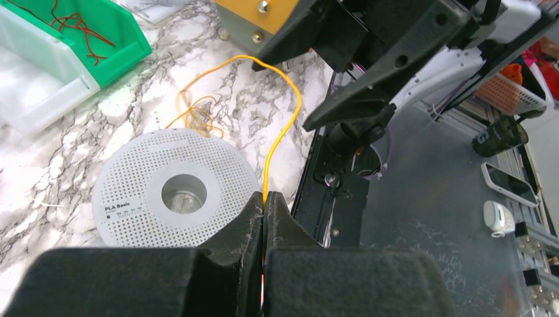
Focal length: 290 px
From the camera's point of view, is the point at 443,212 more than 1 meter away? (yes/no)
no
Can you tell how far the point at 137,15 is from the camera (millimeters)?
Its depth is about 574 millimeters.
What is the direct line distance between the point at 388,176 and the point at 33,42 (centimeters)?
Approximately 64 centimeters.
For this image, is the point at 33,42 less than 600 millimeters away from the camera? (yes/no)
yes
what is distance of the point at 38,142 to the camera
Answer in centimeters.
Estimated at 39 centimeters.
